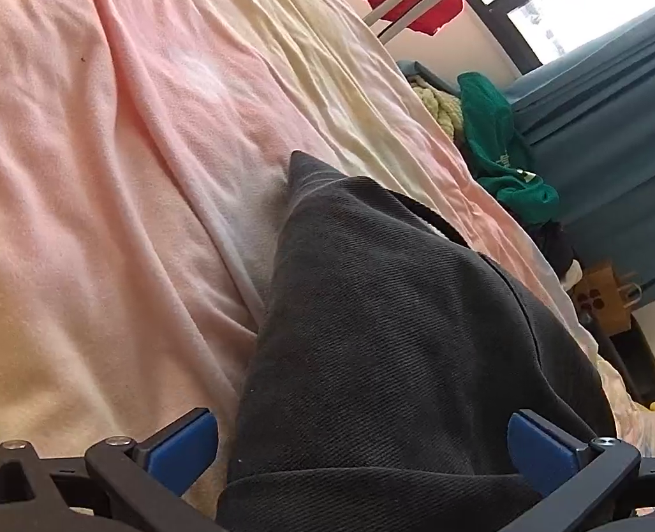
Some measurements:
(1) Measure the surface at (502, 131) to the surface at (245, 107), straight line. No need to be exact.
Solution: 5 ft
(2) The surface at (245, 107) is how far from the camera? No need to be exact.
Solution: 1 ft
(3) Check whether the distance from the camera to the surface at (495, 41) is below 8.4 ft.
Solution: yep
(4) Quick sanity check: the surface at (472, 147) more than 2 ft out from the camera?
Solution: yep
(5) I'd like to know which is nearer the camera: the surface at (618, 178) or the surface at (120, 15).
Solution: the surface at (120, 15)
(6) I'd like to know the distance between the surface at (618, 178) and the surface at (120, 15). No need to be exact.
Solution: 7 ft
